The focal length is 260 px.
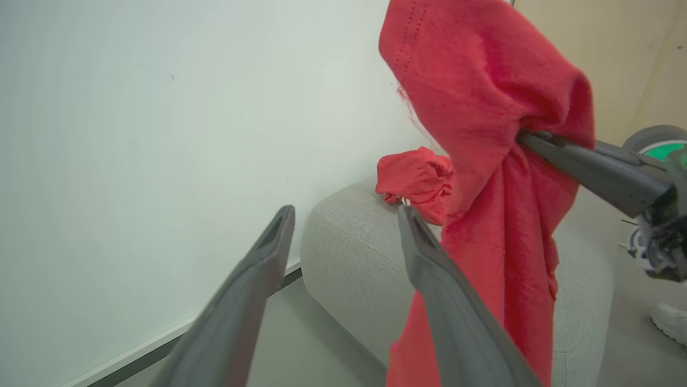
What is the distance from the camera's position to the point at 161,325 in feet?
1.890

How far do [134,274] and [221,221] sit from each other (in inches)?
7.68

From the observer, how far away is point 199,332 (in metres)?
0.061

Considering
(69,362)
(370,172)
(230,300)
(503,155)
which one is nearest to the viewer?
(230,300)

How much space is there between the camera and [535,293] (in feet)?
0.497

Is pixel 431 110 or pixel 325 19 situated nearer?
pixel 431 110

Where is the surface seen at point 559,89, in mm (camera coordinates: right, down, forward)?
(103, -55, 120)

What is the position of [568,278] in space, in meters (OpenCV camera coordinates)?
(0.345, 0.115, 0.389)

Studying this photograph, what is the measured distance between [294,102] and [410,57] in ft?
1.771

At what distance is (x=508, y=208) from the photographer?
161 mm

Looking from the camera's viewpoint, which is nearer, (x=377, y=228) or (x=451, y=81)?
(x=451, y=81)

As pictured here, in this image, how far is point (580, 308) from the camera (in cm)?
36.0

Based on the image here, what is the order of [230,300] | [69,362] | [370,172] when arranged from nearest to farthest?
[230,300], [69,362], [370,172]

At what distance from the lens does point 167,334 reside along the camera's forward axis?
22.83 inches

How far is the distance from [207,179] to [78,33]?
294 mm

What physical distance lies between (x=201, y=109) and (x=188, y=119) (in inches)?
1.18

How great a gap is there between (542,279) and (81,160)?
0.602 m

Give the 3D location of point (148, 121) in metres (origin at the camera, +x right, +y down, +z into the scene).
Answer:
(-0.341, -0.143, 0.440)

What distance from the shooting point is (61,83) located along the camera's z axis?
1.138 feet

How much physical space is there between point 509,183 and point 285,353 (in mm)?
628

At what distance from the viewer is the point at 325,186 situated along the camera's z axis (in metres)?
0.795

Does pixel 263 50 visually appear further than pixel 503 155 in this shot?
Yes

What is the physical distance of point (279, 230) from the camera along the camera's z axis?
0.097 meters
